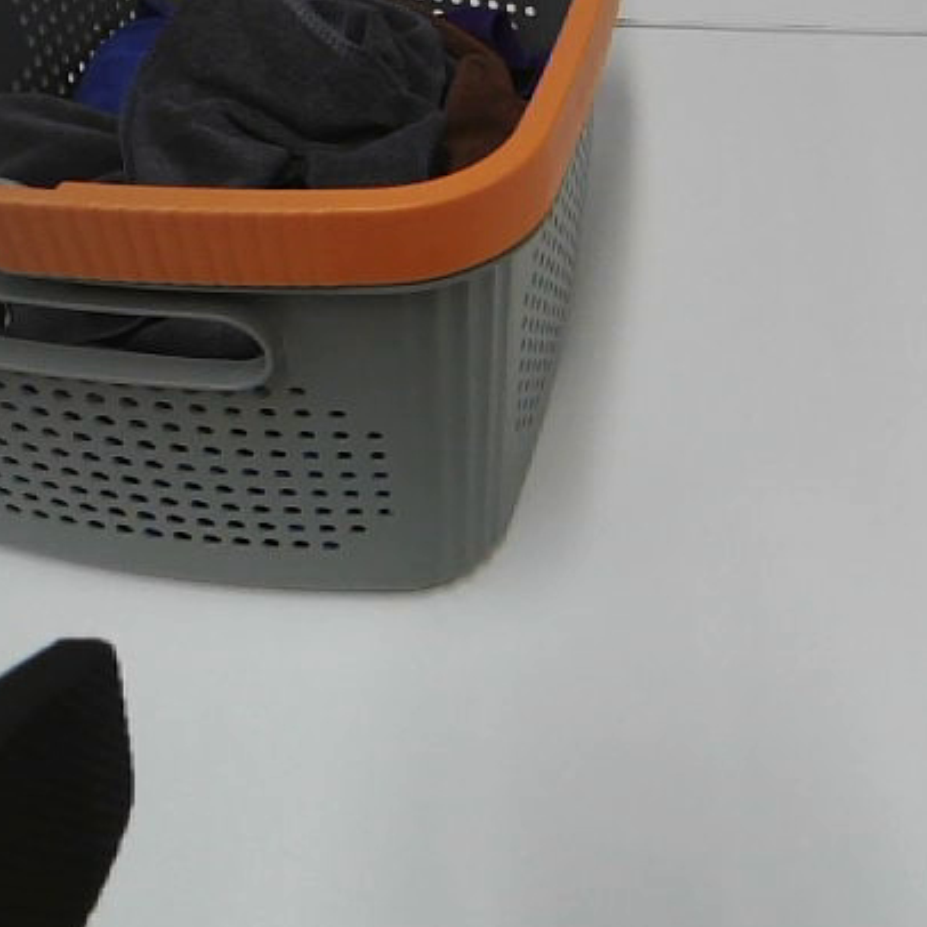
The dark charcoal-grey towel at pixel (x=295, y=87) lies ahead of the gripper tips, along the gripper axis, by 35.9cm.
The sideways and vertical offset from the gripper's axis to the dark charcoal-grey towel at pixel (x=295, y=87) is 9.5cm to the left and 3.6cm up.
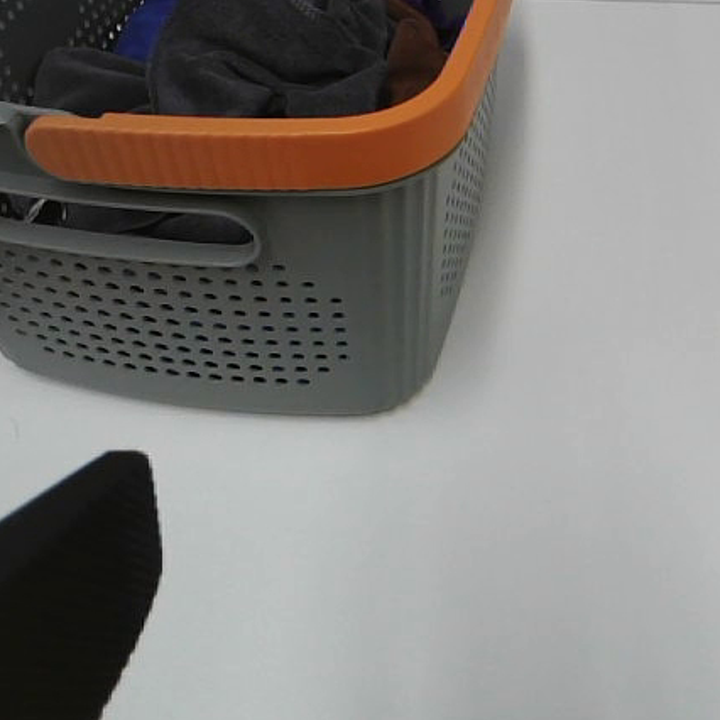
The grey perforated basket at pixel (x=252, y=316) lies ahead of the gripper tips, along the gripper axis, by 22.3cm.
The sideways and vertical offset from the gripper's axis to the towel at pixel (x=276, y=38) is 9.5cm to the left and 3.9cm up.
